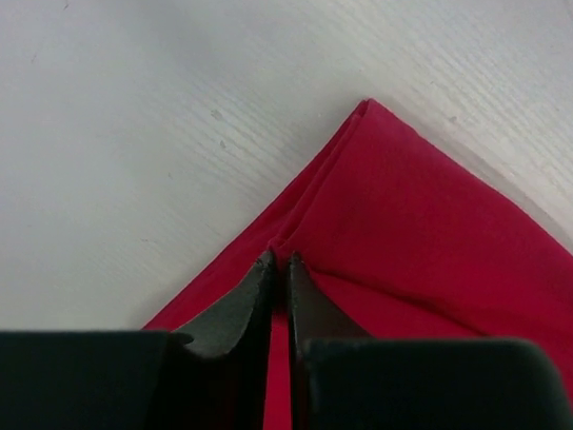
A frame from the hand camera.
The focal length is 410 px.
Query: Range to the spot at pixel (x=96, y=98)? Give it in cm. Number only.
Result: 18.7
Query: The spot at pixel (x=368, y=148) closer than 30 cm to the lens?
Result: yes
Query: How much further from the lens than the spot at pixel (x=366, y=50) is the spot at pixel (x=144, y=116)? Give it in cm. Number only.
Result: 2.4
